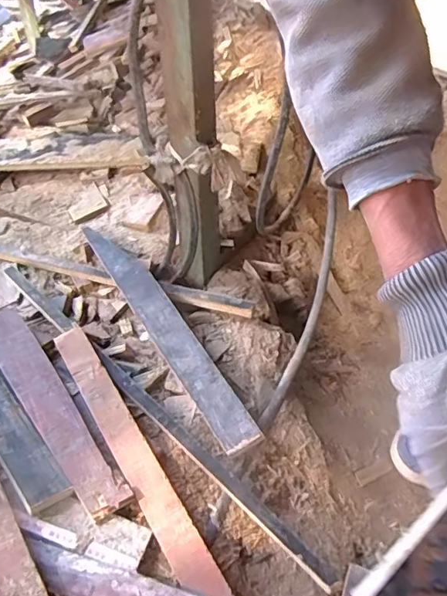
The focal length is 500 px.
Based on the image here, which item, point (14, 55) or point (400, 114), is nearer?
point (400, 114)

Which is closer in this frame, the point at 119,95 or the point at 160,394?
the point at 160,394

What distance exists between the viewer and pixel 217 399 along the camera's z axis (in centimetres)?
59.3

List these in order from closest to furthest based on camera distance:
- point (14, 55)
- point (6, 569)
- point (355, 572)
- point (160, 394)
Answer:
point (6, 569)
point (355, 572)
point (160, 394)
point (14, 55)

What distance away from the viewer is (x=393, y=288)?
28.7 centimetres

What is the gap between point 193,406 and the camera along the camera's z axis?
61.2cm

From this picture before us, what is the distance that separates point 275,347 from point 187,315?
0.13 metres

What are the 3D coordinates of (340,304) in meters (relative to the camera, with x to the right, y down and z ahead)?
(0.200, 0.012, 0.857)

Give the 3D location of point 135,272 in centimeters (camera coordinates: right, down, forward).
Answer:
(-12.3, -3.4, 71.1)

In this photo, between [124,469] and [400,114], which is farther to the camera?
[124,469]

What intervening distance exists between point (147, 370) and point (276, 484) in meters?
0.22

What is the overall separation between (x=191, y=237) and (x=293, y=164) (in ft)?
1.11

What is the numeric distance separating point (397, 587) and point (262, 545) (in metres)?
0.32

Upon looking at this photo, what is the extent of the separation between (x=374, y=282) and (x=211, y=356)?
381 millimetres

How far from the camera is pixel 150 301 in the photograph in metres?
0.68

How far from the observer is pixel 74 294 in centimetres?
74.4

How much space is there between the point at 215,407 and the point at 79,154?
53.7cm

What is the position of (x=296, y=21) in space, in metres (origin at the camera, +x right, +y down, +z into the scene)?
(0.044, -0.164, 0.304)

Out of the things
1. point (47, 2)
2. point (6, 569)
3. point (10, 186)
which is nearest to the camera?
point (6, 569)

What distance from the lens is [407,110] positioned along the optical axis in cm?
29.2

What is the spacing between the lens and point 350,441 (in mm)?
645

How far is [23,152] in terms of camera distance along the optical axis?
894 millimetres

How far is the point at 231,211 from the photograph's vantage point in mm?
808
